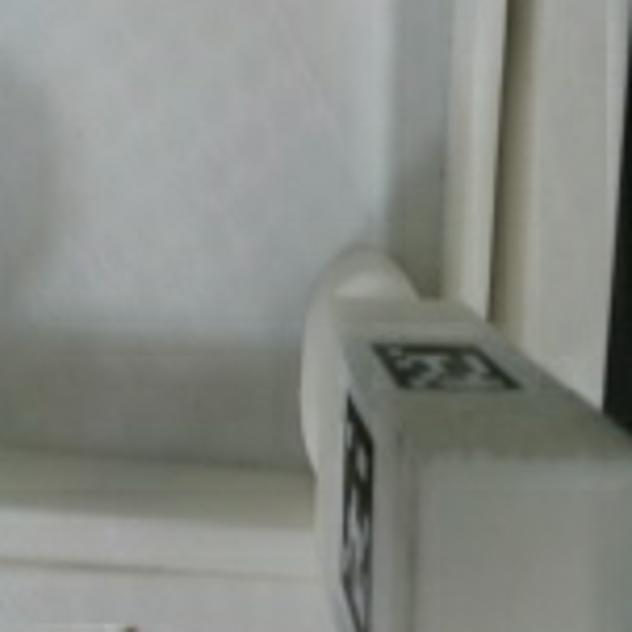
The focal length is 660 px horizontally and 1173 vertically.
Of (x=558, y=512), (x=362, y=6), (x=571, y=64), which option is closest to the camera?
(x=558, y=512)

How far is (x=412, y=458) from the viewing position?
7.3 cm

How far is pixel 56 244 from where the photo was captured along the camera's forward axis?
17.2cm

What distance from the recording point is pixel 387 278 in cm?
15.0

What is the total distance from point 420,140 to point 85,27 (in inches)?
3.28

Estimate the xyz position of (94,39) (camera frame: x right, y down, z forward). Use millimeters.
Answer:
(-53, -38, 168)

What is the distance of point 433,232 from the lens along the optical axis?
0.564ft

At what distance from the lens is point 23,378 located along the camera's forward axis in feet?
0.572

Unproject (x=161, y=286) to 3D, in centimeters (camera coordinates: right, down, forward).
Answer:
(-3.9, -0.4, 17.3)

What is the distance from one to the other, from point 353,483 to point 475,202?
6.2 cm

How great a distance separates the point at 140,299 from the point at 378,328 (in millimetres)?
78

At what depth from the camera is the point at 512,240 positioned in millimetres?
146

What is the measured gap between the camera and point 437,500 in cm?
7.1

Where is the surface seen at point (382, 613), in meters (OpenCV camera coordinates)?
(0.009, 0.022, 0.084)

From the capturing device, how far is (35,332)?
0.174 metres

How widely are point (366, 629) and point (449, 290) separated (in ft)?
0.259

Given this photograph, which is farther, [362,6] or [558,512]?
[362,6]

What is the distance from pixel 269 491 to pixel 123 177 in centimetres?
5.7

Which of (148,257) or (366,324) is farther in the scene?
(148,257)

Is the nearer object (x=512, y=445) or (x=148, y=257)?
(x=512, y=445)

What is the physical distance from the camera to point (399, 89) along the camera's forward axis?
168mm

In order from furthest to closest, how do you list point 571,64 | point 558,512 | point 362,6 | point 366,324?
point 362,6 > point 571,64 > point 366,324 > point 558,512
